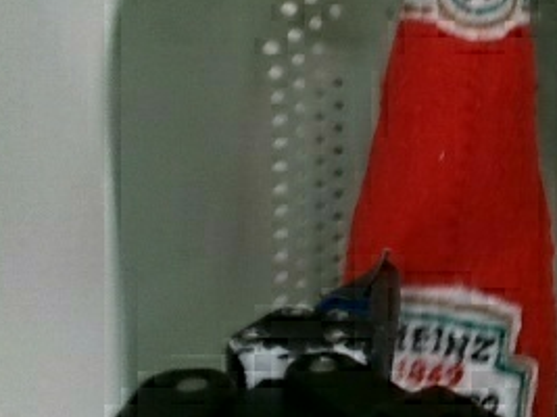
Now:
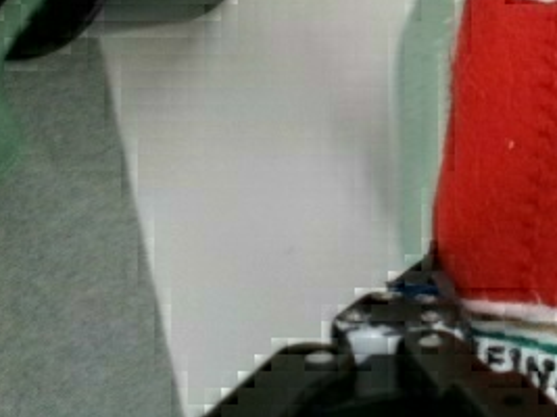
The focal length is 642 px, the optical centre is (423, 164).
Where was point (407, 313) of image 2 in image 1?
on the gripper
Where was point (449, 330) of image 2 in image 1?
on the gripper
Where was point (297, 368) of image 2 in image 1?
on the gripper
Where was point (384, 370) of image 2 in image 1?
on the gripper
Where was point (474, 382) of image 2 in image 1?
on the gripper
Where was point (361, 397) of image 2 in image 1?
on the gripper
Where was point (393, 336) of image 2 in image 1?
on the gripper
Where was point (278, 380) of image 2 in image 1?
on the gripper
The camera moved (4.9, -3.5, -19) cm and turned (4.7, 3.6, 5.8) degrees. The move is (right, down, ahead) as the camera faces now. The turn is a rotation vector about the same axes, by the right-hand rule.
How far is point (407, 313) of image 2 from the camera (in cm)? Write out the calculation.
In image 1: it moves with the camera, so can't triangulate
Estimated depth ≈ 12.0 cm
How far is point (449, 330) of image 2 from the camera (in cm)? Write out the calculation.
In image 1: it moves with the camera, so can't triangulate
Estimated depth ≈ 11.3 cm
